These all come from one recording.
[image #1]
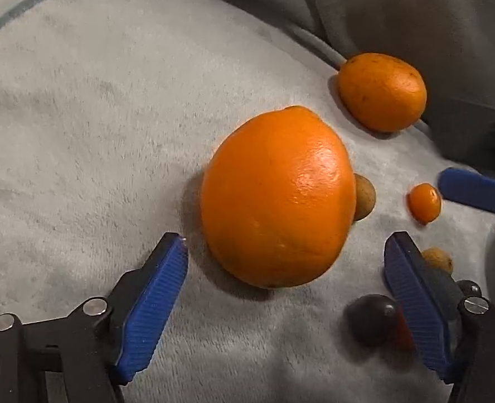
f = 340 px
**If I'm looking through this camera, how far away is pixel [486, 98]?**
254 mm.

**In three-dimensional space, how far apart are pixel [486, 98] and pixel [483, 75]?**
25 mm.

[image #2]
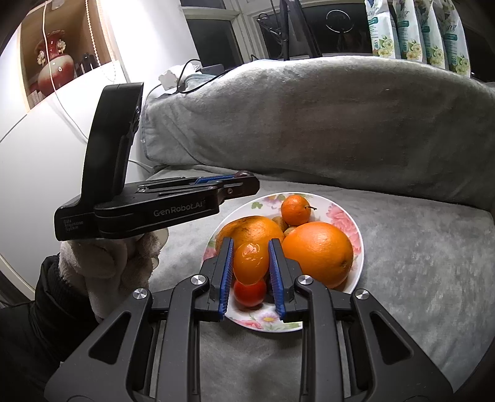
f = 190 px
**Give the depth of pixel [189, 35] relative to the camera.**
512 mm.

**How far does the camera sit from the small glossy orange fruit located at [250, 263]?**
116 mm.

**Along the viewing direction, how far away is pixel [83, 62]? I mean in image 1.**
164 mm.

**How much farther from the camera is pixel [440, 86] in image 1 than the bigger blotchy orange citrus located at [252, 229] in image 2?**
91 mm.

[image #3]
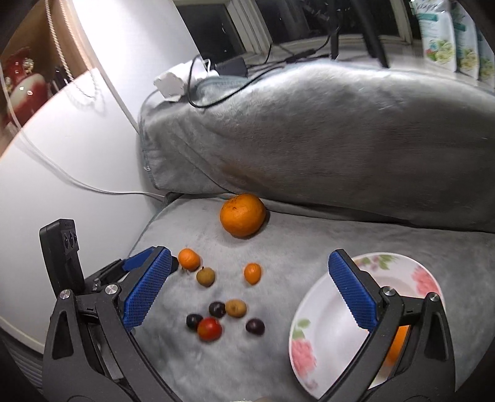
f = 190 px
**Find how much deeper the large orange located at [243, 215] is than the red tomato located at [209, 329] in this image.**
83 mm.

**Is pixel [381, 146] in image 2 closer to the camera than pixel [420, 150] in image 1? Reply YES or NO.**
YES.

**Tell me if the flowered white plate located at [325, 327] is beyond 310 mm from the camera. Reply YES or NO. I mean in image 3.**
NO.

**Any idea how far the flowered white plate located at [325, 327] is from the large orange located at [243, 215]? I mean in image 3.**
189 mm.

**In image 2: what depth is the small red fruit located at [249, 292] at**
152 mm.

